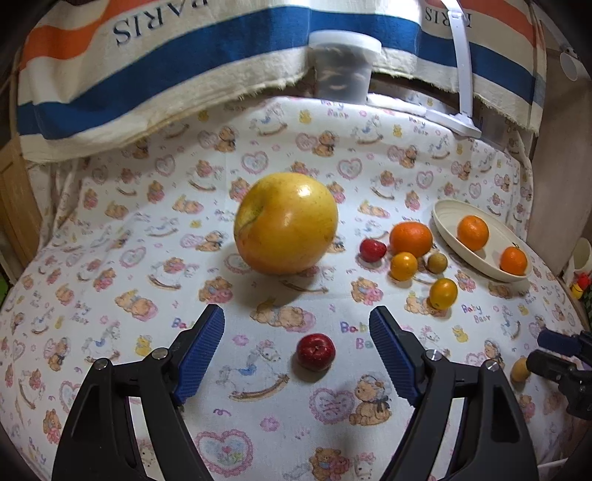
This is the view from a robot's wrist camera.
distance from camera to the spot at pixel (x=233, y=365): 0.135 metres
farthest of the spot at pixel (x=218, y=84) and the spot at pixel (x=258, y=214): the spot at pixel (x=218, y=84)
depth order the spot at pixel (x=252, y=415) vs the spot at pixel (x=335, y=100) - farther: the spot at pixel (x=335, y=100)
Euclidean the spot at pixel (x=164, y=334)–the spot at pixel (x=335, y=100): 0.330 metres
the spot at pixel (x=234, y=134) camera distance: 0.262 metres
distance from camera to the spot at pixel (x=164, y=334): 0.146 metres
